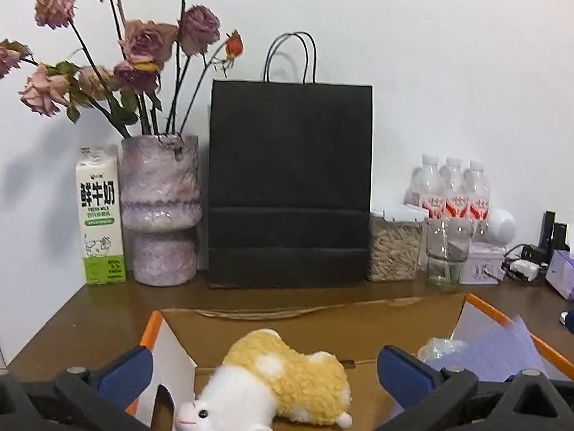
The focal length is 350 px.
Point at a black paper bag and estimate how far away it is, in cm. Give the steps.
Position in the image: (290, 186)
Edges: (287, 288), (289, 82)
Span in pixels = sqrt((289 - 287)^2 + (288 - 82)^2) = 206 px
Physical span ≈ 32.3 cm
Distance = focal length * physical span / span in pixels = 350 * 32.3 / 206 = 54.9 cm
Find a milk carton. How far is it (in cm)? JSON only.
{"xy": [101, 216], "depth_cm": 53.2}
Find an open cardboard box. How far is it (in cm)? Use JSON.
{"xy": [316, 318], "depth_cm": 33.0}
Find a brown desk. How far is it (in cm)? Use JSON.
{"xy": [117, 304], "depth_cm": 48.9}
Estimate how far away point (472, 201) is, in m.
0.625
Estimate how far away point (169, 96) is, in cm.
48.7
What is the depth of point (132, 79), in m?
0.385
